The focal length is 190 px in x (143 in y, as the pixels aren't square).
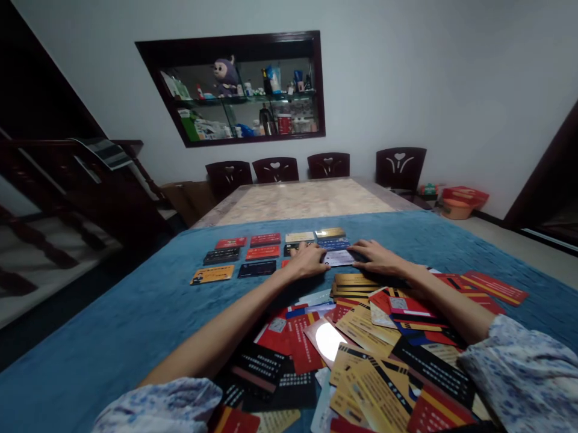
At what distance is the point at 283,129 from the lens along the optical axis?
1.719 metres

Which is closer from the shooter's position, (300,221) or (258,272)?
(258,272)

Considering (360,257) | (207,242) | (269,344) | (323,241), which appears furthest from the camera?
(207,242)

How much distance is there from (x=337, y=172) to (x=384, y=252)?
162.5 cm

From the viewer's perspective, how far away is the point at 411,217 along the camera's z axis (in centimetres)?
62.3

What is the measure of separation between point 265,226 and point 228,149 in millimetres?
1612

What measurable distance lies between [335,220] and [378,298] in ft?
1.292

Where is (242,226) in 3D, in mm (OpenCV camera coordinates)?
(-169, 51, 723)

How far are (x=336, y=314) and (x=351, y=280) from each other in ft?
0.328

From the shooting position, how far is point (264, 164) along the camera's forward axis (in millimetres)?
1848

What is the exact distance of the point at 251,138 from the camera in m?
1.888

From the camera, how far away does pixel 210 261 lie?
1.689 feet

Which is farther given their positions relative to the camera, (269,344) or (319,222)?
(319,222)

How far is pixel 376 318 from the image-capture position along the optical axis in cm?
28.3

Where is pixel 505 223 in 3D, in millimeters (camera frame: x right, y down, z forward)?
(2083, 93, 1618)

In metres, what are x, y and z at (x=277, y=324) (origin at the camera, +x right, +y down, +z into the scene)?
(-0.018, 0.234, 0.309)

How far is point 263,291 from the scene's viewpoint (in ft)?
0.980

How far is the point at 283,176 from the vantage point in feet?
6.179

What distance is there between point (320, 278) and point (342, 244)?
147 millimetres

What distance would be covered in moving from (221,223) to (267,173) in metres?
1.225

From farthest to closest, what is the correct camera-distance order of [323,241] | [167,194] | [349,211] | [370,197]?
1. [167,194]
2. [370,197]
3. [349,211]
4. [323,241]

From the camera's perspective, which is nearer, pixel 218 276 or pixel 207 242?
pixel 218 276

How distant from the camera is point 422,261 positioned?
409mm
